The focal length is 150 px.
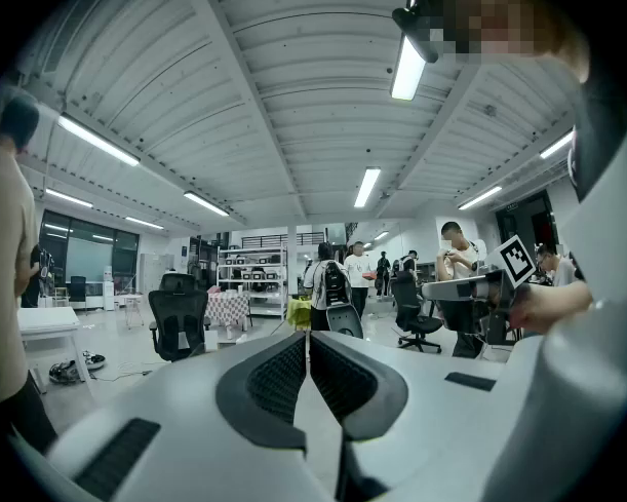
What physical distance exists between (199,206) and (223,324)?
9.771ft

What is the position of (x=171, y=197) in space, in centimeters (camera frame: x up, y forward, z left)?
(123.1, 264.5, 319.4)

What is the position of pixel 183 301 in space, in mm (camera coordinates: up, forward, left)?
(-431, 1051, 1120)

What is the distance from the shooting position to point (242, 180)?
8.554 ft

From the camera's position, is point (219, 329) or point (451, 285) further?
point (219, 329)

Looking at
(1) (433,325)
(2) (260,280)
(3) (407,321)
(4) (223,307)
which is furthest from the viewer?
(2) (260,280)

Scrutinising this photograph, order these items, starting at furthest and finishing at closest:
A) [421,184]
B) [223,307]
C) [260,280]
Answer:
[260,280] → [421,184] → [223,307]

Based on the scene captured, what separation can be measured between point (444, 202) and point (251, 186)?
4640 millimetres

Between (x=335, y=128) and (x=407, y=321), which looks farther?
(x=407, y=321)

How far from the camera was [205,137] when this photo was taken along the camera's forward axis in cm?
147.6

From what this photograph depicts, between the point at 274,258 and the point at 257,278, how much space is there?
74.9cm

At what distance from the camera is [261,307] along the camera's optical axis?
417.3cm

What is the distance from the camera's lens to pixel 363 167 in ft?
7.870

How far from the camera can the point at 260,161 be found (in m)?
2.160

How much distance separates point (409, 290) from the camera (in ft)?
6.903

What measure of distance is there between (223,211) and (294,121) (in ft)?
8.020

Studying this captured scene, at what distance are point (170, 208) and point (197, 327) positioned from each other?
150.49 inches

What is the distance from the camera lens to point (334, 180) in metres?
2.801

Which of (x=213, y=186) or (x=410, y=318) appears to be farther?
(x=213, y=186)

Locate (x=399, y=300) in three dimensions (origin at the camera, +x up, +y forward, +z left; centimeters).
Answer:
(-69.8, 198.4, -123.0)

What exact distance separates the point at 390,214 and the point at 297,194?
287.2 cm

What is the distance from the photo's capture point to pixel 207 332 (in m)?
0.861

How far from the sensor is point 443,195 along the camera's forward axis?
301.8 cm
